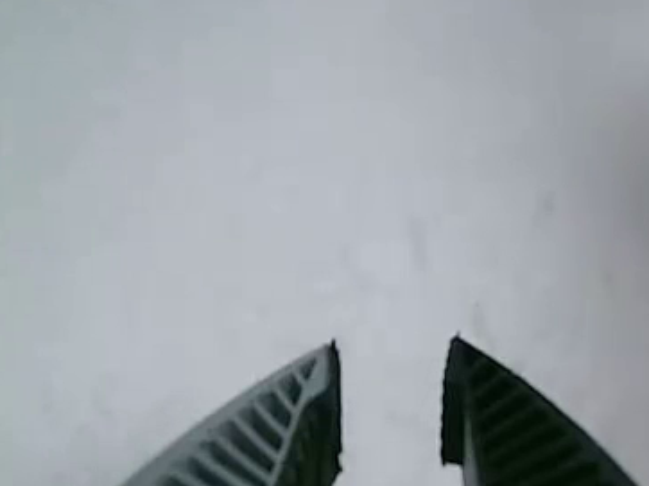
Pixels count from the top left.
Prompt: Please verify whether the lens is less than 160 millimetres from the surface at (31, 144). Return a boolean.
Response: False

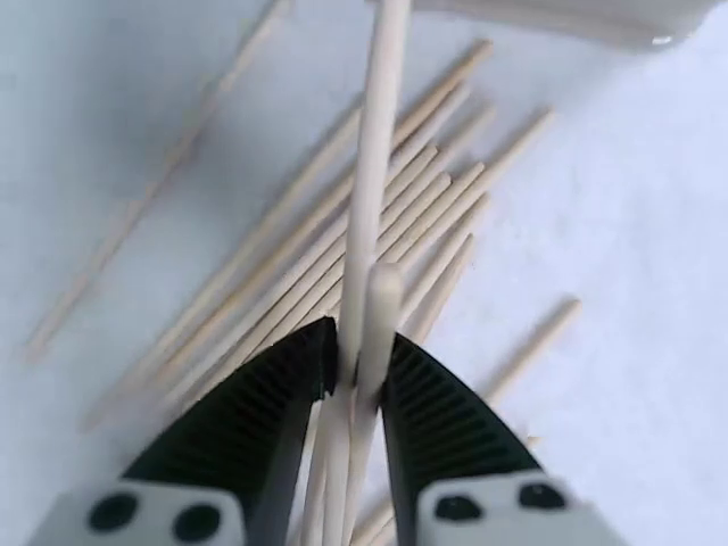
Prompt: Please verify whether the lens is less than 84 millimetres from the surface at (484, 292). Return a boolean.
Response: False

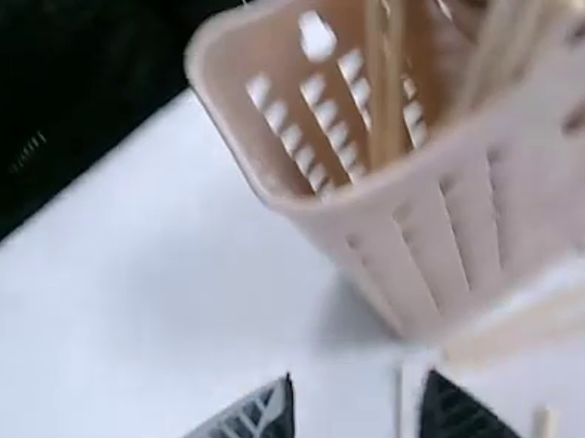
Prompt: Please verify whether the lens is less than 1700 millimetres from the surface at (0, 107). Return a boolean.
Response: True

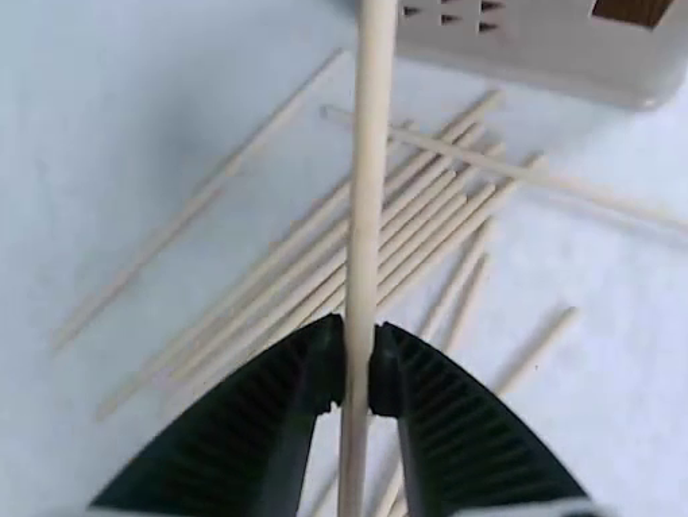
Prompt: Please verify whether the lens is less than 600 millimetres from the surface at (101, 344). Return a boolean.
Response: True

